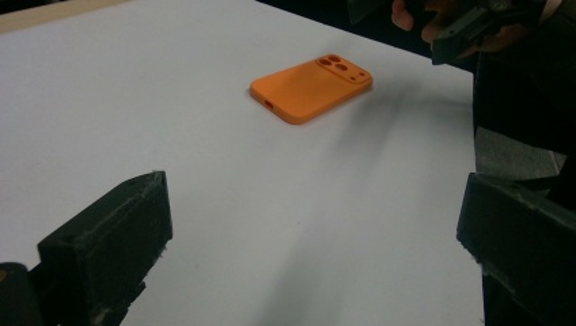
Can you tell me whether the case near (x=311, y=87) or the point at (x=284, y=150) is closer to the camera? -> the point at (x=284, y=150)
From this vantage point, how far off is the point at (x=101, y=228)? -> approximately 6.1cm
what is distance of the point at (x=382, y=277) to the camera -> approximately 18.8cm
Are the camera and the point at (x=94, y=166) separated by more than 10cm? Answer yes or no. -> yes
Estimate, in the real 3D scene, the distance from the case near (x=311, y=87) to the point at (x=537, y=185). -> approximately 190.0cm
